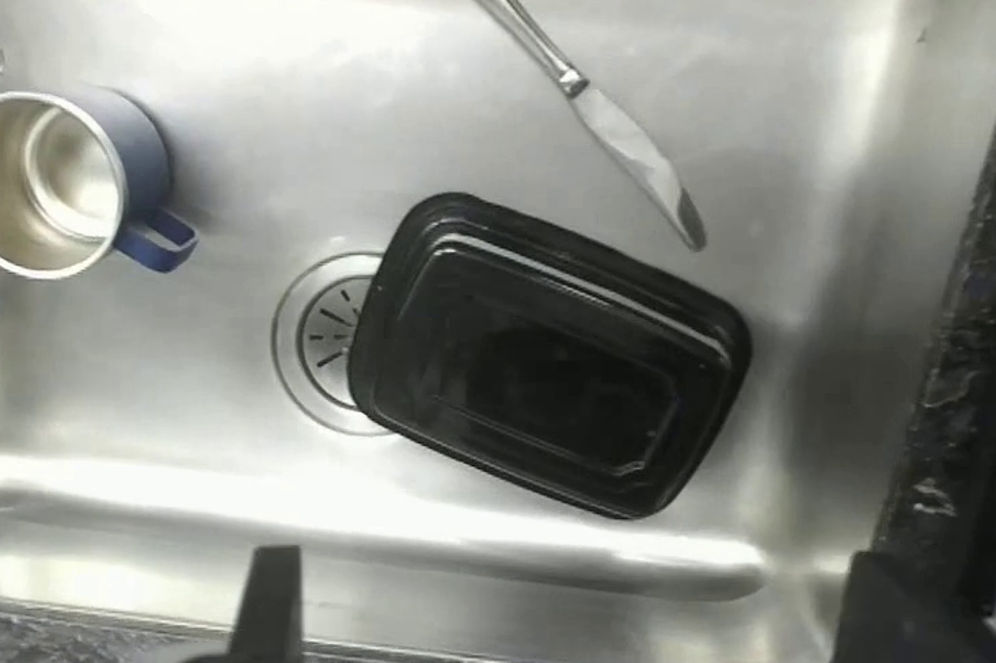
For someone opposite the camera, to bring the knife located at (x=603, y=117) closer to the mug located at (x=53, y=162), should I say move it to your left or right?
Right.
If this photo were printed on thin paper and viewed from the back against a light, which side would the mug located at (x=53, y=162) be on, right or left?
Right.
